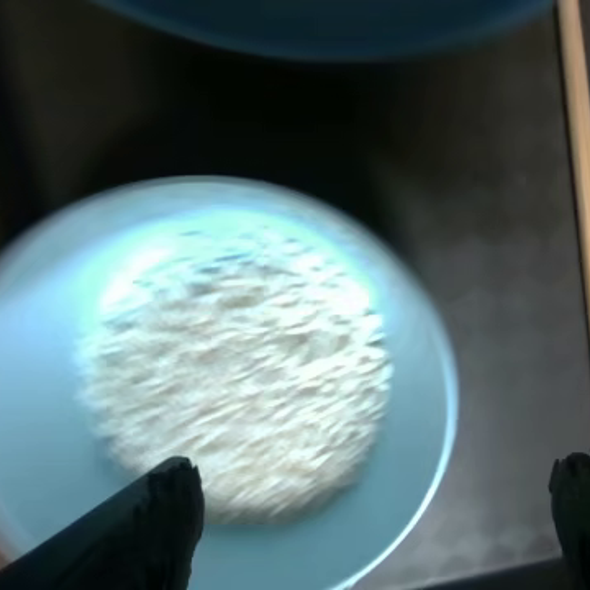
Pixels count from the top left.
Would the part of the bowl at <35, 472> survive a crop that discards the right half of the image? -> yes
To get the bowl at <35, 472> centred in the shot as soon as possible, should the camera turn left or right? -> left
